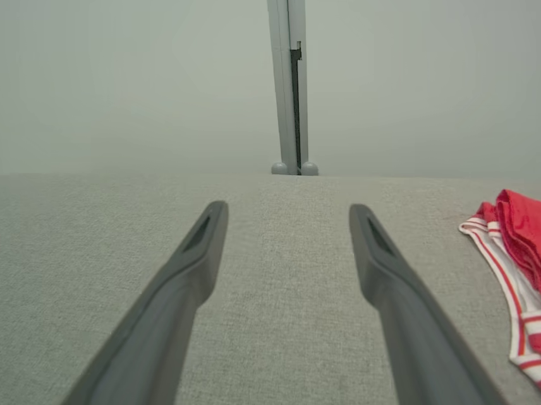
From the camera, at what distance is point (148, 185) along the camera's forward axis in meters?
0.44

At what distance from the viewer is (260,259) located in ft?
0.91

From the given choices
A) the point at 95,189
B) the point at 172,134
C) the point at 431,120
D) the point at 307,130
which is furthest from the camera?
the point at 172,134

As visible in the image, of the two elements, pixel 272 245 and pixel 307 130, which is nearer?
pixel 272 245

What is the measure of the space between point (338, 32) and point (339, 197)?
1.202ft

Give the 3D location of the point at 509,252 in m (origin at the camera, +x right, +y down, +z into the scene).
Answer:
(0.198, 0.041, 0.241)

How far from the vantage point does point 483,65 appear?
521 millimetres

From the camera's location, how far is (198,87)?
2.190ft

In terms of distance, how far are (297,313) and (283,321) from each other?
0.48 inches

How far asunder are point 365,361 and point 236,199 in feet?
0.77

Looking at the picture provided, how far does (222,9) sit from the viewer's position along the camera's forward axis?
0.57 metres

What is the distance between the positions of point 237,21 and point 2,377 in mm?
601

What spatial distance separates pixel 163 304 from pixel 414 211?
1.021ft

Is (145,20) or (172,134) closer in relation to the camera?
(145,20)

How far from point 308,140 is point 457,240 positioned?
45.6 centimetres

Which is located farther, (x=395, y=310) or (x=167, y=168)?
(x=167, y=168)

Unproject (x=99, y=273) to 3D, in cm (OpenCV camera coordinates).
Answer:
(-15.2, 6.3, 28.4)

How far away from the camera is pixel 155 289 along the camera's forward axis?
0.244 feet

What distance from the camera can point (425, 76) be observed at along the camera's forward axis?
557mm

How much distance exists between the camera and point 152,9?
602 millimetres

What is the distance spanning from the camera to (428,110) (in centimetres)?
58.8

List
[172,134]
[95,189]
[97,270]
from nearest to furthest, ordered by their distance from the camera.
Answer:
1. [97,270]
2. [95,189]
3. [172,134]

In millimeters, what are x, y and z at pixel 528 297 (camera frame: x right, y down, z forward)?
(188, 70, 210)
